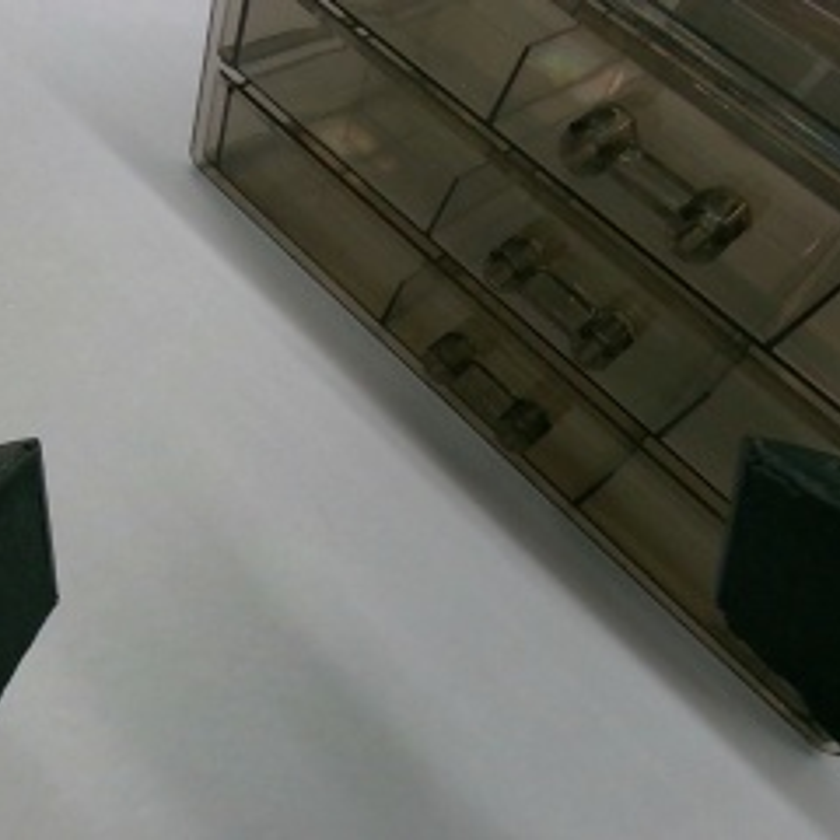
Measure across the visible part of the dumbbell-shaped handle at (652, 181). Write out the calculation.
Real span: about 3.7 cm
Edges: (576, 122), (731, 243)
Apparent span = sqrt((731 - 576)^2 + (243 - 122)^2) = 197 px
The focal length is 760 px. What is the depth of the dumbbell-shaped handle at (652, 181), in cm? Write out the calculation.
Depth = focal length * real span / apparent span = 760 * 3.7 / 197 = 14.3 cm
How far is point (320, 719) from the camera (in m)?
0.156
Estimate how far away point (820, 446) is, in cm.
14.9
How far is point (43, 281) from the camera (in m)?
0.198
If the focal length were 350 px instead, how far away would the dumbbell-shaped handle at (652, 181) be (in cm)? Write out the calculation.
Depth = focal length * real span / apparent span = 350 * 3.7 / 197 = 6.6 cm
